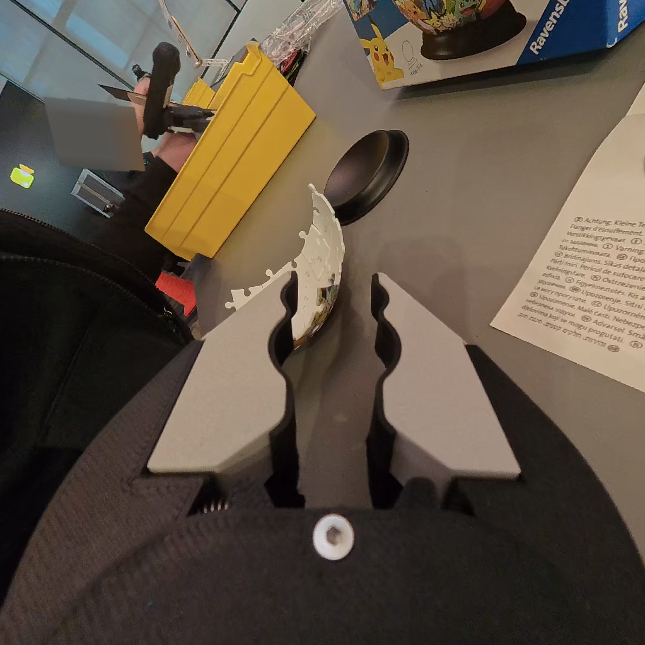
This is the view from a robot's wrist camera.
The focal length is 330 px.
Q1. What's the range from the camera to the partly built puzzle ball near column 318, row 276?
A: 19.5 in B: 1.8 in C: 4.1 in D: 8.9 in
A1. D: 8.9 in

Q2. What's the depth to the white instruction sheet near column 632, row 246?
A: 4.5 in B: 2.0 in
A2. A: 4.5 in

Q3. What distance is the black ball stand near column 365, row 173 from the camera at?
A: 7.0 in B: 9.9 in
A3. B: 9.9 in

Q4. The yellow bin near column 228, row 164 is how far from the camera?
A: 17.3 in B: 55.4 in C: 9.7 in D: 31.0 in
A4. A: 17.3 in

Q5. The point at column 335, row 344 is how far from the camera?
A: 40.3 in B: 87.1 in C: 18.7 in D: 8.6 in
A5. D: 8.6 in

